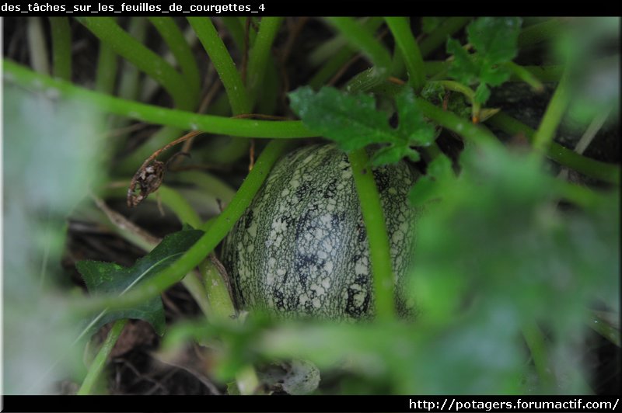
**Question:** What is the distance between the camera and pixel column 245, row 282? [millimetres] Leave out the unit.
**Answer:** 873

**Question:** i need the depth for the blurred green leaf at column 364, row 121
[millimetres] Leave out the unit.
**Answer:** 740

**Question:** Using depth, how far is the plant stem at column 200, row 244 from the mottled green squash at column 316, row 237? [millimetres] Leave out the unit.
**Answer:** 100

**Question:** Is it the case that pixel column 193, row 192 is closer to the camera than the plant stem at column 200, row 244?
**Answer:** No

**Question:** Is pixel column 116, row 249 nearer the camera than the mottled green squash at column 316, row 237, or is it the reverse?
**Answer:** mottled green squash at column 316, row 237

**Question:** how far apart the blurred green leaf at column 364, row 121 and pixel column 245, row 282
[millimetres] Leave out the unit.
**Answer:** 211

